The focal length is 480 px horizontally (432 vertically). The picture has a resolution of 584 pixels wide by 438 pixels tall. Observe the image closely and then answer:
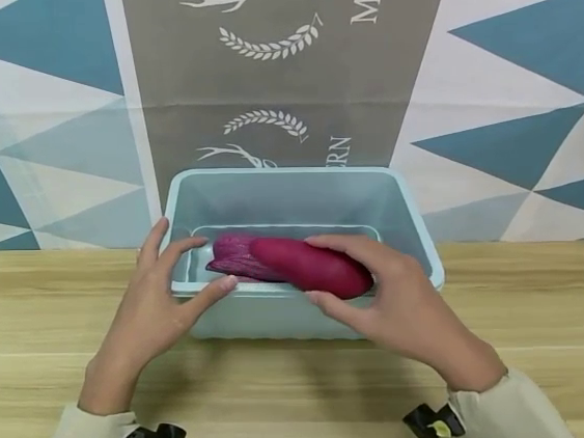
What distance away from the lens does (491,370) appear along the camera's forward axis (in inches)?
14.84

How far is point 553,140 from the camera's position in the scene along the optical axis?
600 mm

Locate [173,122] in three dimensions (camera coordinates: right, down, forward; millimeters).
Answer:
(-140, -127, 554)

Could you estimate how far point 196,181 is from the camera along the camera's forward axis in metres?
0.607

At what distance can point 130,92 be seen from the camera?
0.509 m

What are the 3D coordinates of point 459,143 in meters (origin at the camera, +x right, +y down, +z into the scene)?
(0.198, -0.101, 0.604)

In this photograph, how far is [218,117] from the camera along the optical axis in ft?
1.825

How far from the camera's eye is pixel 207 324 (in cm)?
56.5

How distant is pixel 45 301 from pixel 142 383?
0.614ft

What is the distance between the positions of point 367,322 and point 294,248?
95 mm

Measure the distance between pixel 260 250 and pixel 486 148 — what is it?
0.330 m

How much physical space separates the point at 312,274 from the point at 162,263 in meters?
0.145

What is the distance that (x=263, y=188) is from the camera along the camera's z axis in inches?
24.99

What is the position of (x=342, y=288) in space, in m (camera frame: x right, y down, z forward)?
(0.042, 0.067, 0.432)

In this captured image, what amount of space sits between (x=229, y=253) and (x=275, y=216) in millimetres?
102

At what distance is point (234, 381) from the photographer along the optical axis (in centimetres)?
54.1

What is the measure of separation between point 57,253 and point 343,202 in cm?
41.8

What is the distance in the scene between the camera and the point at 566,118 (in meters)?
0.575
